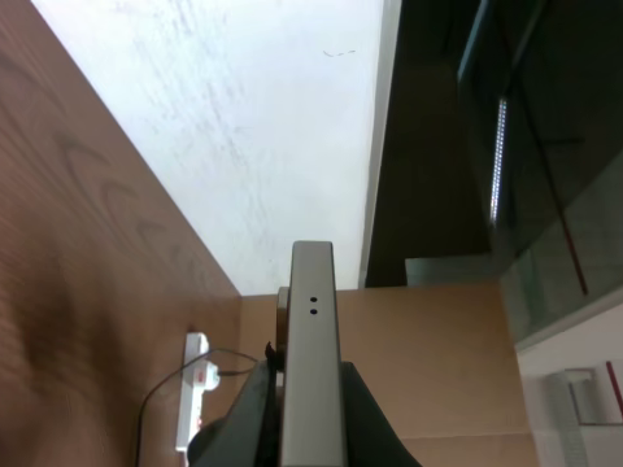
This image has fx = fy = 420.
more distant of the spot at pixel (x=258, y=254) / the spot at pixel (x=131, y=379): the spot at pixel (x=258, y=254)
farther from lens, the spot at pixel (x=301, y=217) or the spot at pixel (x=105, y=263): the spot at pixel (x=301, y=217)
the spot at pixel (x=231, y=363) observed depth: 115 cm
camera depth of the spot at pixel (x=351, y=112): 58 cm
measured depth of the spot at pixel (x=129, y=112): 57 cm
